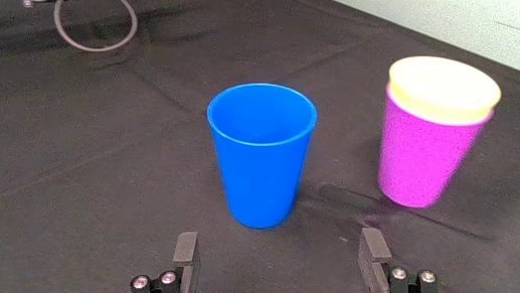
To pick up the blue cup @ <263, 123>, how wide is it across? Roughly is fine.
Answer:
54mm.
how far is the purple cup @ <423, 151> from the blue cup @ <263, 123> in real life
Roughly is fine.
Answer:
106mm.
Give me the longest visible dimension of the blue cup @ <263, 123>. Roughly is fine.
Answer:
93mm.
